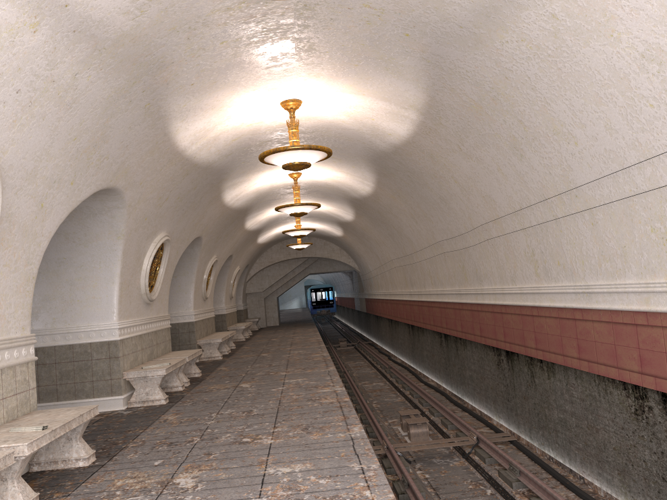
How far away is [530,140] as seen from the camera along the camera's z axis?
20.2 ft

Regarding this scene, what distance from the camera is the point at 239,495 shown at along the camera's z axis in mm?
4242

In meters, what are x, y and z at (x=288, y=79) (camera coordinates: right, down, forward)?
(-0.55, -2.08, 7.33)

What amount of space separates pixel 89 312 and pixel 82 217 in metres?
1.43

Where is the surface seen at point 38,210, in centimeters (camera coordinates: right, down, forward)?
(-276, -37, 557)

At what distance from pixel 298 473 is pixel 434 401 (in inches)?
277

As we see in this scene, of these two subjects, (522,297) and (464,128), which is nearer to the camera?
(464,128)

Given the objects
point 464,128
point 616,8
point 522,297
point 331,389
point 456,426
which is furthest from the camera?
point 456,426

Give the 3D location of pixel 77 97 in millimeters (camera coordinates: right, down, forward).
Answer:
(-2201, -1314, 5142)

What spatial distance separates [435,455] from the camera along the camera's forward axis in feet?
29.0

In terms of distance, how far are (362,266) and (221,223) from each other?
12.3 m

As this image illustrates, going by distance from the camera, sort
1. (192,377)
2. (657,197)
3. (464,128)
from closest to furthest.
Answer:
(657,197), (464,128), (192,377)

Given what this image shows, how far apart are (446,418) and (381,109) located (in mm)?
5396

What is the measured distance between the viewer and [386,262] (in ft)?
62.6

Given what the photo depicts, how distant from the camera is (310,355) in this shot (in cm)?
1358

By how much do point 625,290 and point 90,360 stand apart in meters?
6.87

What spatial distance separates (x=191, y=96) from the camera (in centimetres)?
681

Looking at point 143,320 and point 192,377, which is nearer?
point 143,320

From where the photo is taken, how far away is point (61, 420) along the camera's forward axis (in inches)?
197

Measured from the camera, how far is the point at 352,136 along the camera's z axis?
32.0ft

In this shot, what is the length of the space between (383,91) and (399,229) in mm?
7316

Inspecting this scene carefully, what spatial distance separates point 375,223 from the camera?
16.4 meters

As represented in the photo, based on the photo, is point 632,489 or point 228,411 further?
point 228,411
